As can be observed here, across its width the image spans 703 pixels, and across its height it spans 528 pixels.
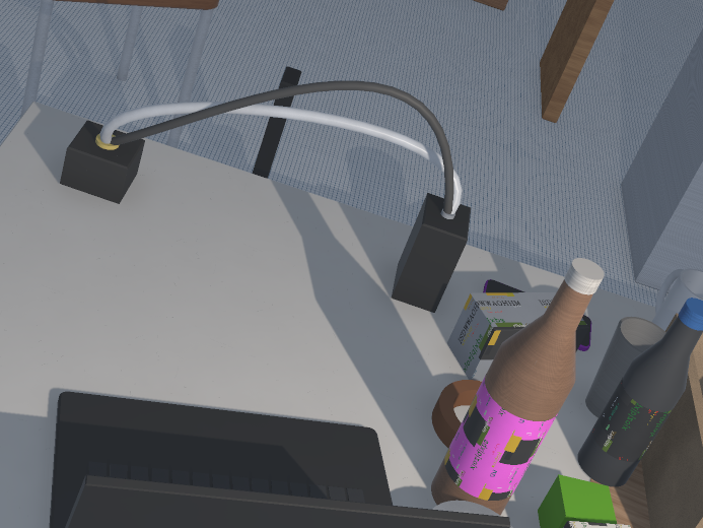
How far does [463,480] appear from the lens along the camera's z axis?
45.89 inches

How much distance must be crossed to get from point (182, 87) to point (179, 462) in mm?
1902

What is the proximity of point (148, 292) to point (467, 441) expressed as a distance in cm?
39.8

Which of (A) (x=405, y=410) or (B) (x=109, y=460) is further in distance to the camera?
(A) (x=405, y=410)

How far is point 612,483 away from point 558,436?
0.081 meters

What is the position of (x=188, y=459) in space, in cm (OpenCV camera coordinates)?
(-15.3, 18.3, 112.9)

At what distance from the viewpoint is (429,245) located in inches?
55.15

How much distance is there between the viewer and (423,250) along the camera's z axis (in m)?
1.406

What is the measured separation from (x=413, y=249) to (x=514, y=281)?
214mm

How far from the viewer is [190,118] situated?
1.367m

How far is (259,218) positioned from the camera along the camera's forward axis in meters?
1.499

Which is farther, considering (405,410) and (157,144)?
(157,144)

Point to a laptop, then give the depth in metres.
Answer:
(239, 464), 1.145 metres

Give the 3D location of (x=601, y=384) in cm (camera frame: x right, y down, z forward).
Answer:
(28.3, 13.7, 137.1)

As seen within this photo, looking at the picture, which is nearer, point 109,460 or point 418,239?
point 109,460

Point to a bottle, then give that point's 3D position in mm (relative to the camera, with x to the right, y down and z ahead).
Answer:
(643, 400), at (298, 139, 1232)

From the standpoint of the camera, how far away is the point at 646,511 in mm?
1288

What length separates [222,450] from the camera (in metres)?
1.152

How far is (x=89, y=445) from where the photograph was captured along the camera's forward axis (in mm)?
1106
